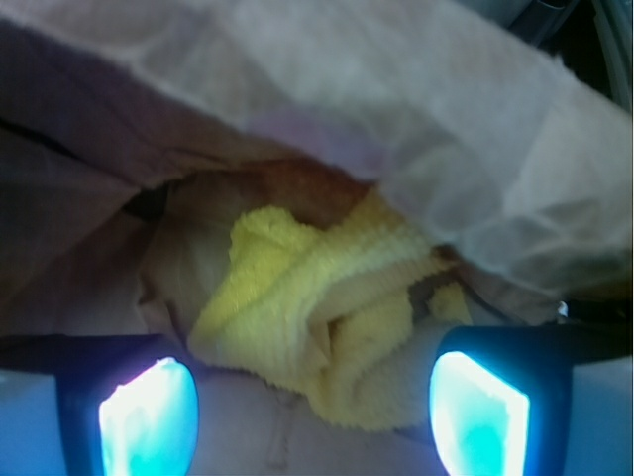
Query: At what distance from the camera does the paper wall at (397,108) appear in cm? Format: JSON
Result: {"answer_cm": 2.9}
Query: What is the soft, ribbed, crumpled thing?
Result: It is a yellow cloth, like a towel.
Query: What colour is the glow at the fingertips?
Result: Bright bluish white
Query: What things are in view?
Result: A yellow cloth, crumpled brown paper around it, and two glowing gripper fingers are in view.
Query: Which one is farther, camera-wise: pixel (285,309) or pixel (144,276)? Format: JSON
Result: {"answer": "pixel (144,276)"}
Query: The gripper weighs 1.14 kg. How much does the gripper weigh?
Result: The gripper weighs 1.14 kg.
